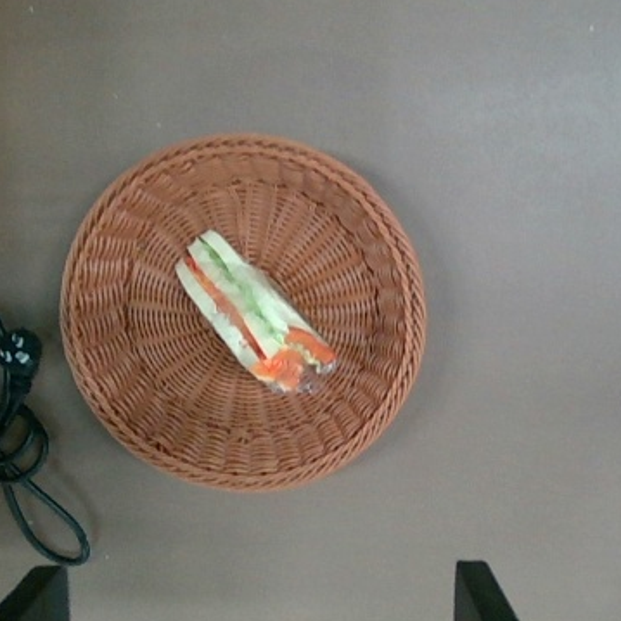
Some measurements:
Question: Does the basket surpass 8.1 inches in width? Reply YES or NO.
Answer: YES.

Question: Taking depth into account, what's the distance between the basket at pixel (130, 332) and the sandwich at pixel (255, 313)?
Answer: Roughly 4.8 inches in a straight line.

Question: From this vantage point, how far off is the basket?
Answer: Its depth is about 22.7 inches.

